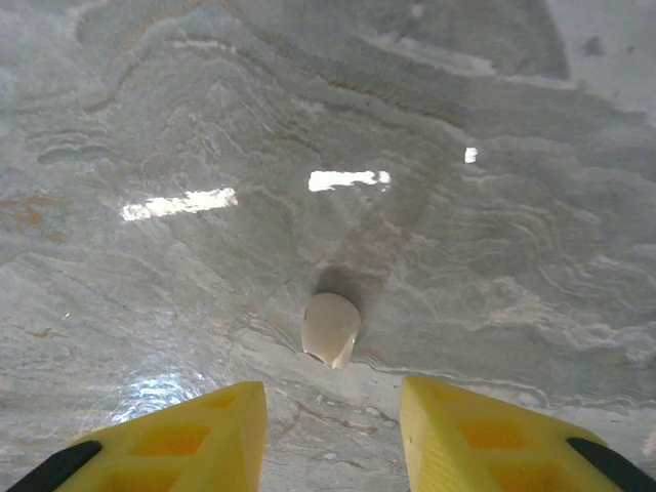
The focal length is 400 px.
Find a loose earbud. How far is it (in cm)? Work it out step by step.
Location: (331, 328)
Endpoints: (319, 359), (341, 296)
Apparent size = sqrt((341 - 319)^2 + (359 - 296)^2) = 67 px
Actual size ≈ 1.8 cm
Depth = focal length * actual size / apparent size = 400 * 1.8 / 67 = 10.7 cm
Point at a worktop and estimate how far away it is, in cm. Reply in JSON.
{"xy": [155, 124], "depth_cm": 8.3}
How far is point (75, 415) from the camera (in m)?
0.160
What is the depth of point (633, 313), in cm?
11.2
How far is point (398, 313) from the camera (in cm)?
11.5
